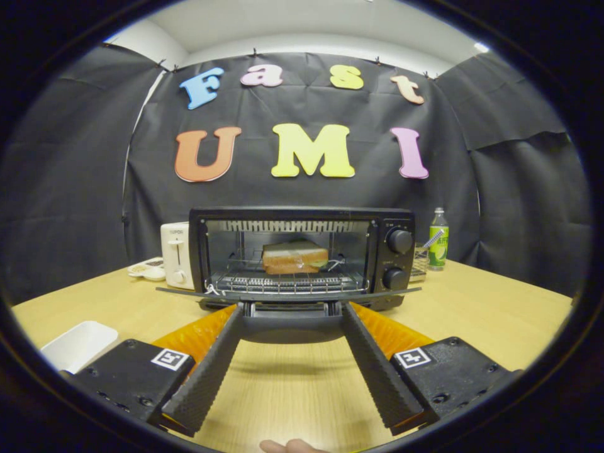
> Find a small white dish. Give the pixel, then the depth in m.
(146, 267), 0.46 meters
> Which one is less deep in the scene, the black toaster oven located at (389, 220) or the spot at (444, 274)?
black toaster oven located at (389, 220)
> At what distance from the camera does the spot at (435, 236) appear, in m? A rough figure will do. Just the number.
0.43
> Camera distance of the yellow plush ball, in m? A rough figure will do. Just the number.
can't see any yellow plush ball
